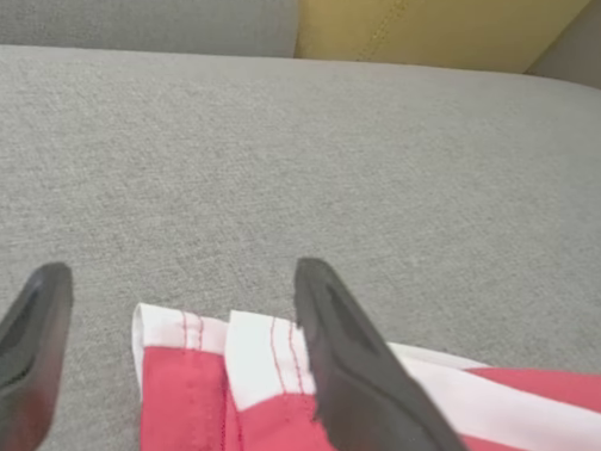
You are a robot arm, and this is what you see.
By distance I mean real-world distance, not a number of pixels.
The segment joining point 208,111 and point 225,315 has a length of 4.4 in.
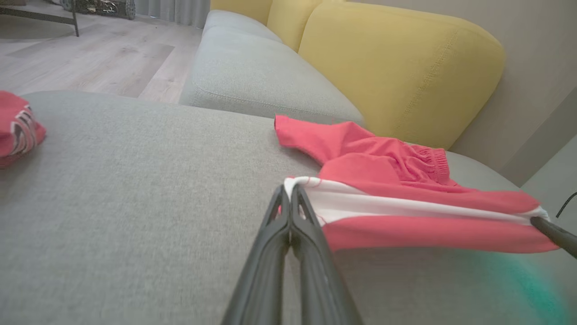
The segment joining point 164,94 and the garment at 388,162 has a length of 49.8 in.
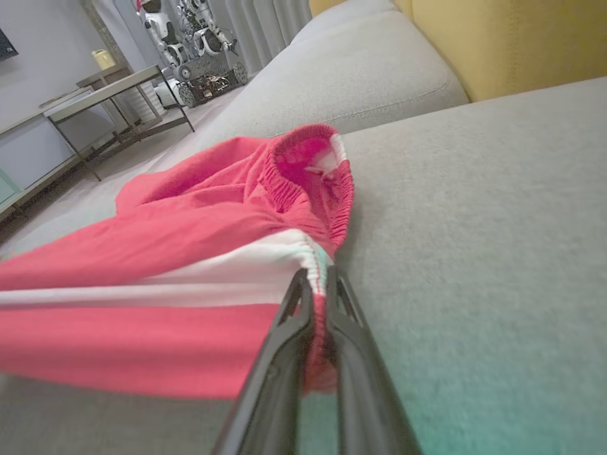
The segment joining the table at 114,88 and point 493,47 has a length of 85.5 in.
